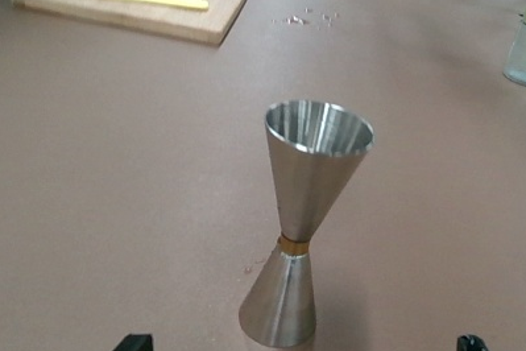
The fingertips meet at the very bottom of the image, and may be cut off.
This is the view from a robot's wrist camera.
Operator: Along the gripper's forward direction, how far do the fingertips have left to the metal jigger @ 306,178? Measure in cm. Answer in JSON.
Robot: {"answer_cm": 4.7}
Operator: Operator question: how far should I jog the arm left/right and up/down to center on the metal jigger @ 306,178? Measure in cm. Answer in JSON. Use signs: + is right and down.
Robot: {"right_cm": -0.3, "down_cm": -4.7}
